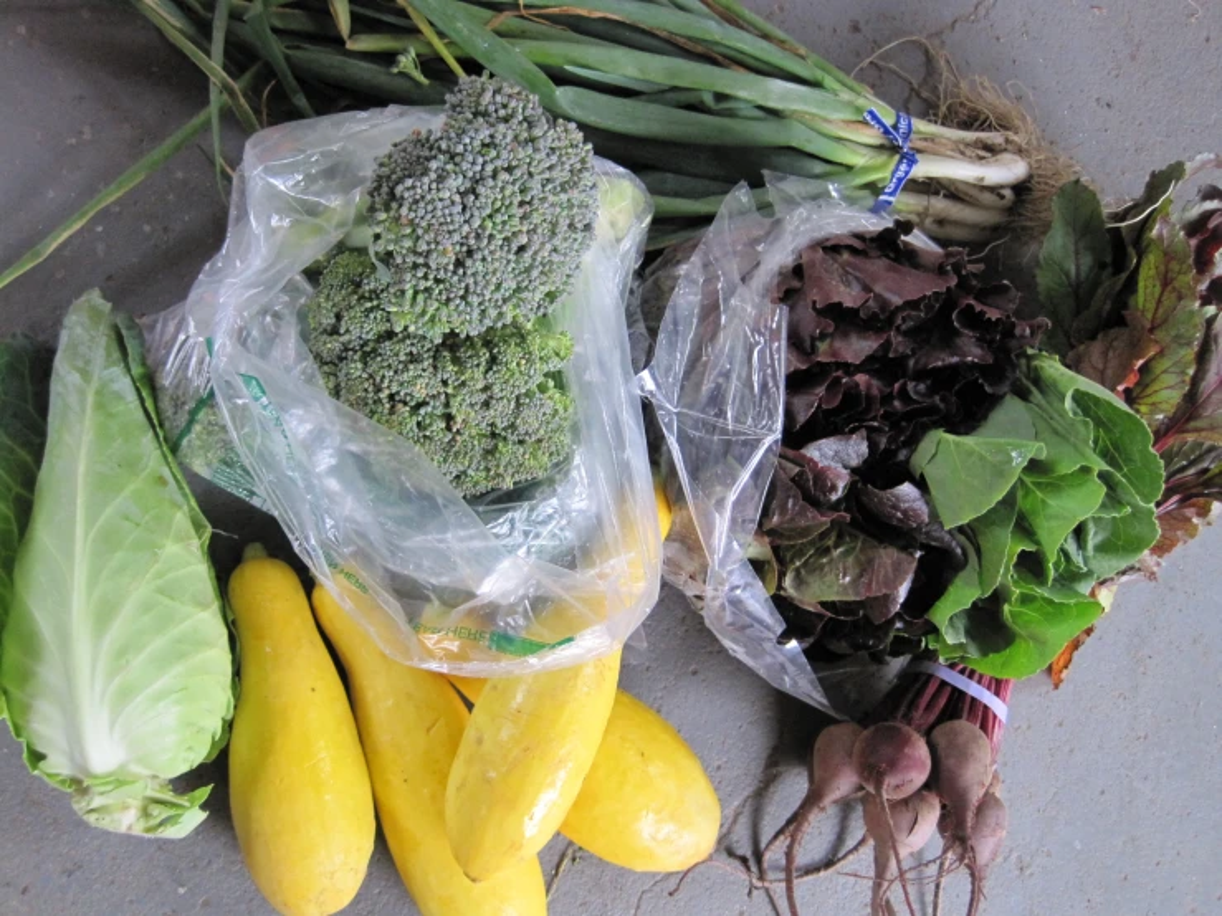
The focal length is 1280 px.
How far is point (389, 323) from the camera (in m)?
0.557
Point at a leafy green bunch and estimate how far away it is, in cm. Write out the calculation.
Pixel: (1037, 516)
Edge pixels: (984, 672), (1083, 381)
Apparent size = √((1083 − 984)² + (672 − 381)²) = 307 px
True size ≈ 14.9 cm
Distance from the camera = focal length × true size / apparent size = 1280 × 14.9 / 307 = 62.1 cm
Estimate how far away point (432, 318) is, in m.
0.548
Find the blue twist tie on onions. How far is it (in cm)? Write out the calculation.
Pixel: (900, 162)
Edge pixels: (887, 209), (897, 113)
Apparent size = √((897 − 887)² + (209 − 113)²) = 97 px
True size ≈ 5.1 cm
Distance from the camera = focal length × true size / apparent size = 1280 × 5.1 / 97 = 67.3 cm
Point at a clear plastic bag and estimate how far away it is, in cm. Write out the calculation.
Pixel: (372, 475)
Edge pixels: (229, 227), (615, 644)
Apparent size = √((615 − 229)² + (644 − 227)²) = 568 px
True size ≈ 27.0 cm
Distance from the camera = focal length × true size / apparent size = 1280 × 27.0 / 568 = 60.8 cm
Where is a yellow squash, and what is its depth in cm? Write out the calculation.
Pixel: (531, 751)
Edge pixels: (465, 870), (667, 500)
Apparent size = √((667 − 465)² + (870 − 500)²) = 422 px
True size ≈ 20.2 cm
Distance from the camera = focal length × true size / apparent size = 1280 × 20.2 / 422 = 61.3 cm
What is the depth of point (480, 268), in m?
0.537
